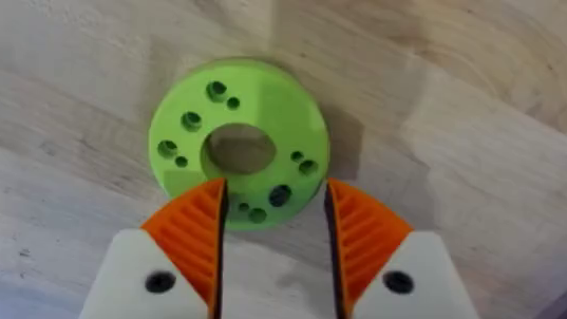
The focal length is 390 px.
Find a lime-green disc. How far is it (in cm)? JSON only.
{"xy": [238, 91], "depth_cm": 17.0}
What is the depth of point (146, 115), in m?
0.198
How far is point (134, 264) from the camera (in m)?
0.127
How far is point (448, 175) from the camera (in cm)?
21.3
